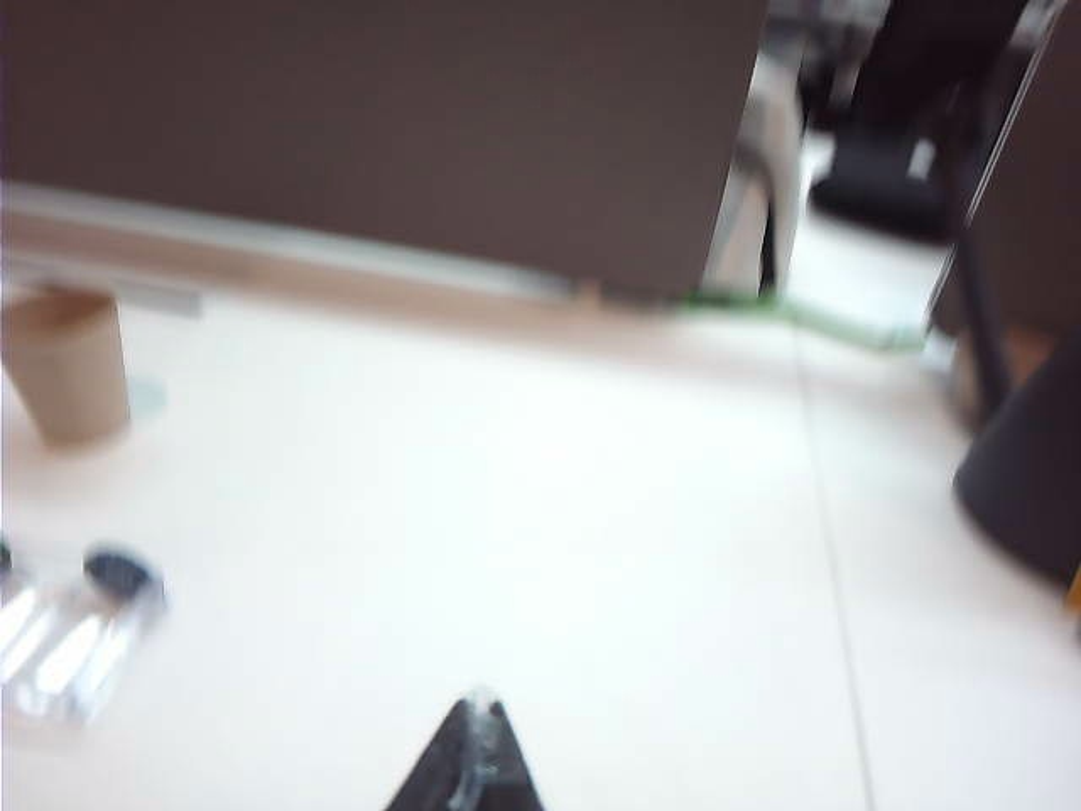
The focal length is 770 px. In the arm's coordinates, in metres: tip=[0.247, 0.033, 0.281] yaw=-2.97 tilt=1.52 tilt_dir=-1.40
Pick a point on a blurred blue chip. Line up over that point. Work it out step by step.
Blurred blue chip: pixel (117, 573)
Where the gripper would land: below the image
Gap right in the image ≈ -0.196 m
Gap up in the image ≈ 0.212 m
Image right, in the arm's axes = (cos(yaw), sin(yaw)) = (cos(-2.97), sin(-2.97)) = (-0.985, -0.171)
Image up, in the arm's axes = (-sin(yaw), cos(yaw)) = (0.171, -0.985)
Move = gap right · image right + gap up · image up = -0.196 · (-0.985, -0.171) + 0.212 · (0.171, -0.985) = (0.229, -0.175) m
New position = tip + move = (0.247, 0.033) + (0.229, -0.175) = (0.476, -0.142) m
Distance to move = √(0.229² + (-0.175)²) = 0.288 m
Lined up to begin with (within 0.02 m)? 0.288 ≥ 0.02, so no
